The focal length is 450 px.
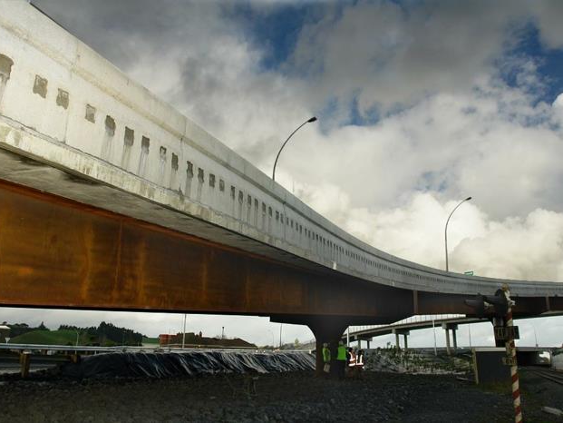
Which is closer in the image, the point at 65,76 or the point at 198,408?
the point at 65,76

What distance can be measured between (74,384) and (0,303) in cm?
1445

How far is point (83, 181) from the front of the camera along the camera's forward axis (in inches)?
267

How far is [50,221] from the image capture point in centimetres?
735

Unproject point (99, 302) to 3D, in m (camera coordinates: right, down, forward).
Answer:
(-3.16, 1.58, 7.99)

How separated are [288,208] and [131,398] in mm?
8865

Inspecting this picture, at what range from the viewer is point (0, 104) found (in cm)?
549

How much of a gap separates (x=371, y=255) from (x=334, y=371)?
29.3ft

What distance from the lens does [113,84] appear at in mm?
7154

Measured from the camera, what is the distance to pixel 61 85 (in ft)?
20.7

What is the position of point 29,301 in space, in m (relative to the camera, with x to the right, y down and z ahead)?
(-3.80, 1.36, 6.96)

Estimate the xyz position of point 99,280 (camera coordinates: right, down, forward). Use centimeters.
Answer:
(-320, 122, 808)

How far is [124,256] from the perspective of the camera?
868 cm

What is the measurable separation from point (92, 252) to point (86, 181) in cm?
169

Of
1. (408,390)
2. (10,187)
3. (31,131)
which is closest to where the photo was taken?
(31,131)

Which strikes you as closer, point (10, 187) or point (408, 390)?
point (10, 187)

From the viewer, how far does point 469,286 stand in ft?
133

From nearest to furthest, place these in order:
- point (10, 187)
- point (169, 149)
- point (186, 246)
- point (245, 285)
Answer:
point (10, 187) < point (169, 149) < point (186, 246) < point (245, 285)

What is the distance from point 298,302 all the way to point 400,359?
3907 cm

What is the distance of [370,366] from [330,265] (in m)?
35.4

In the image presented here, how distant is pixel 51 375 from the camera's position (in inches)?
882

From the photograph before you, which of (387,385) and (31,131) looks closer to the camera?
(31,131)

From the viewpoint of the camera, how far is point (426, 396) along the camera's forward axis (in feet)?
68.5
